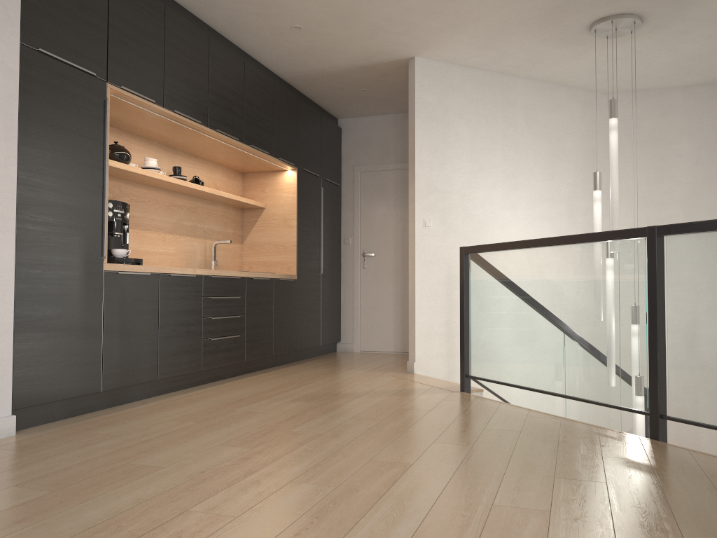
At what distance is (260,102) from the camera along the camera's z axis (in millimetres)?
5368

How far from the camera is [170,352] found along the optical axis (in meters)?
4.14

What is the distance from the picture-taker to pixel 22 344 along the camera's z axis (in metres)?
3.03

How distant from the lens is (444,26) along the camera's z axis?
471 cm

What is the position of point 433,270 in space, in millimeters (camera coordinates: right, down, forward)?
(639, 9, 5325)

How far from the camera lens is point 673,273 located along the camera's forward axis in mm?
2848

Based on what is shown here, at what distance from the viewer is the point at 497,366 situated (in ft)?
13.1

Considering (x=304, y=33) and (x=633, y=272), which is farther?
(x=304, y=33)

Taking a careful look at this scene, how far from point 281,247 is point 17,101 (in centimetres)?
325

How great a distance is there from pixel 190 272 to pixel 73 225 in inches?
43.5

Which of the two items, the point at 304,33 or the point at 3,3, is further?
the point at 304,33

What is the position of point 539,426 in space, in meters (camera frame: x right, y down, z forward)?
(0.93, 0.81, 3.19)

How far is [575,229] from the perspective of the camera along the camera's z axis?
6.05 metres

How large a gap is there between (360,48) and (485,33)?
1017 mm

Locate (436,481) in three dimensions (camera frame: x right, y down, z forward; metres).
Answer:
(0.28, 0.77, 2.25)

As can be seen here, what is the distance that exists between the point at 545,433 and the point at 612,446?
1.08 ft

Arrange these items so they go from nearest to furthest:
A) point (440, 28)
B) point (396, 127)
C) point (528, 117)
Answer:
1. point (440, 28)
2. point (528, 117)
3. point (396, 127)

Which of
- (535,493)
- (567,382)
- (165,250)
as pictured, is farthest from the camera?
(165,250)

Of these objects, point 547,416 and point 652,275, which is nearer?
point 652,275

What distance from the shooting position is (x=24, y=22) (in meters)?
3.06

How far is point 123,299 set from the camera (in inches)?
146

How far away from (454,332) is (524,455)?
2795 millimetres

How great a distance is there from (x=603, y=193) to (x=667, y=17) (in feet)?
6.61
